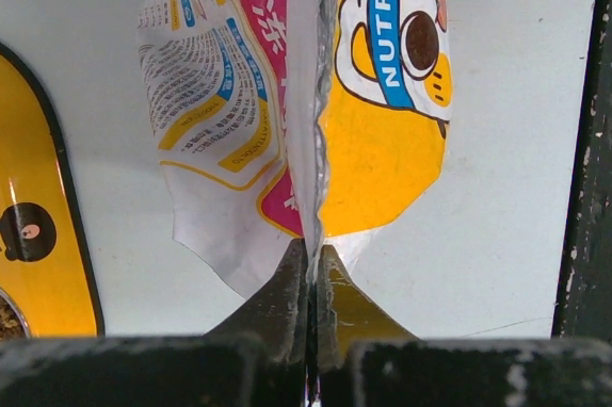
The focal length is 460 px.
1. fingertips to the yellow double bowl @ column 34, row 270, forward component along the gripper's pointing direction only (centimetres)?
The yellow double bowl @ column 34, row 270 is 12.1 centimetres ahead.
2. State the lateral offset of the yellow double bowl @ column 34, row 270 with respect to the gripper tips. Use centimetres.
24.6 centimetres to the left, more or less.
